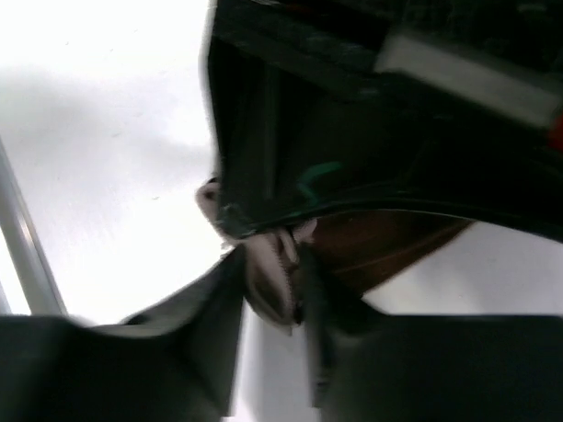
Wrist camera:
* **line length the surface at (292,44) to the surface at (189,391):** 7 centimetres
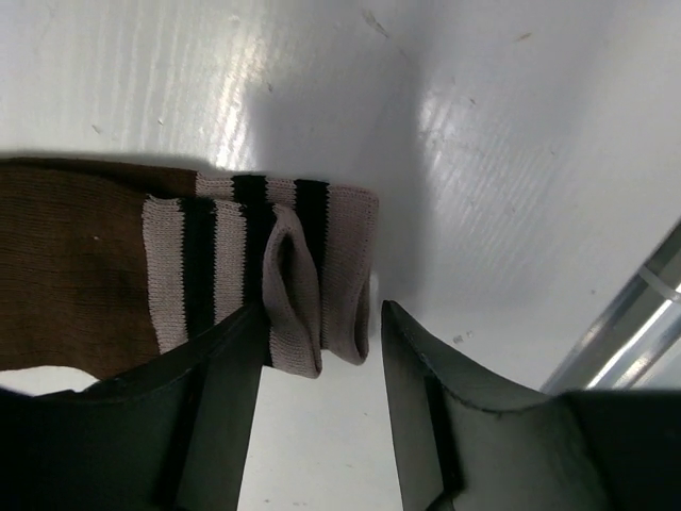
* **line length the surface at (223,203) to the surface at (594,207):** 12 centimetres
